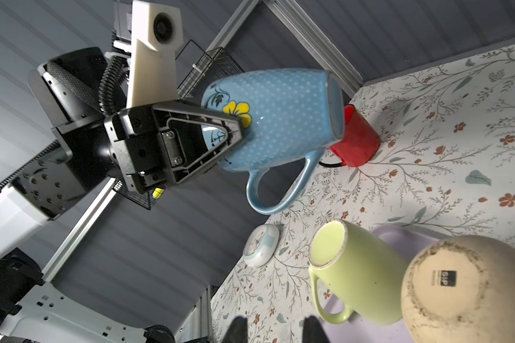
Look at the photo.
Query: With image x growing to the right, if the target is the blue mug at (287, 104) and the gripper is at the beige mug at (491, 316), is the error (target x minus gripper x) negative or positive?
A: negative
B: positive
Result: A
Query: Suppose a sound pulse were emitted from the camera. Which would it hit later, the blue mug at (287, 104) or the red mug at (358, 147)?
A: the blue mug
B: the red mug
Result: B
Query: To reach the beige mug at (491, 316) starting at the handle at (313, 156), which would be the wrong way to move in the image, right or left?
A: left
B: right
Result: A
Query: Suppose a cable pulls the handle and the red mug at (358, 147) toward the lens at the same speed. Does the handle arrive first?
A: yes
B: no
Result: A
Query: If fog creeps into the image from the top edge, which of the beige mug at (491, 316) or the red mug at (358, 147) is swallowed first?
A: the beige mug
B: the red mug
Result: B
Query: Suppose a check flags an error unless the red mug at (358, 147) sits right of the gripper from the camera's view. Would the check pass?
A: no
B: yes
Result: B
